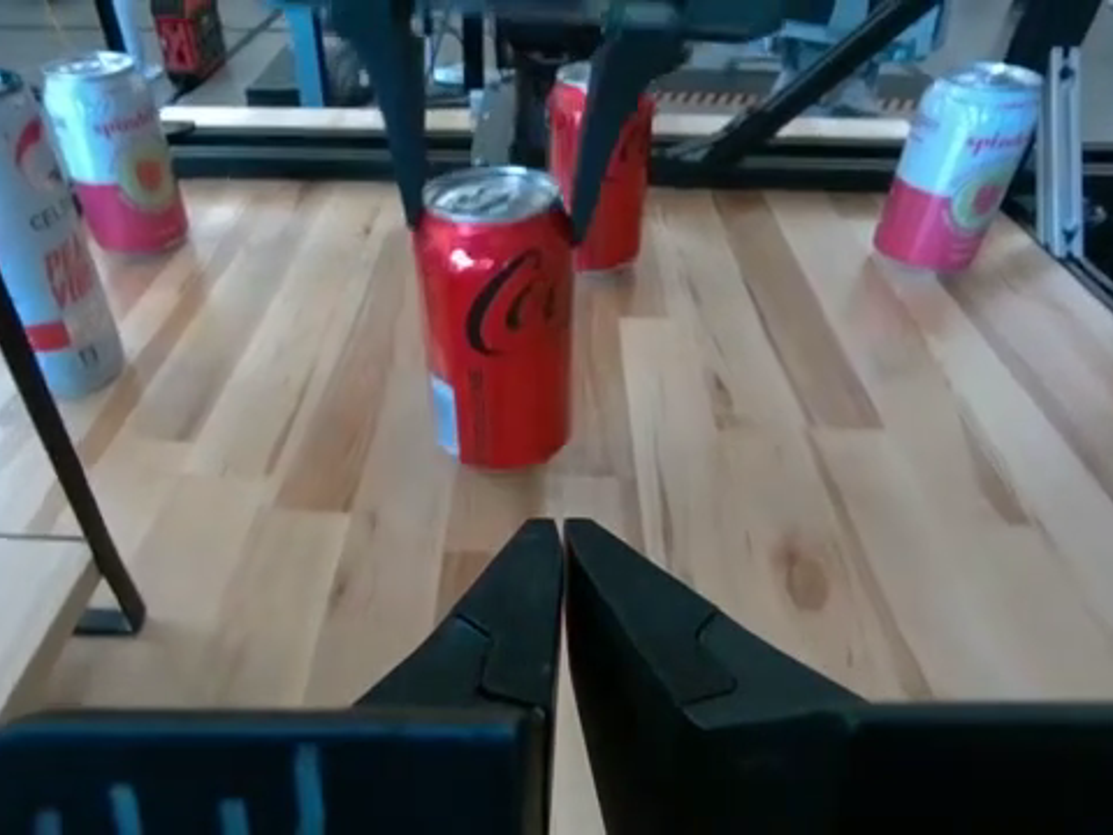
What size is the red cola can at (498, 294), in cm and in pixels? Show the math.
True span: about 12.7 cm
Endpoints: (484, 167), (517, 466)
Span in the image = sqrt((517 - 484)^2 + (466 - 167)^2) = 301 px
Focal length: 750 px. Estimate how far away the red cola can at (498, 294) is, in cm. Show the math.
Distance = focal length * true span / span in the image = 750 * 12.7 / 301 = 31.6 cm
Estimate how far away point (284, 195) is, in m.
0.613
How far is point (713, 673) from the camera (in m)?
0.062
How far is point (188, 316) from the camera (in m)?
0.475
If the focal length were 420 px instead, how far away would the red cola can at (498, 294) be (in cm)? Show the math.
Distance = focal length * true span / span in the image = 420 * 12.7 / 301 = 17.7 cm
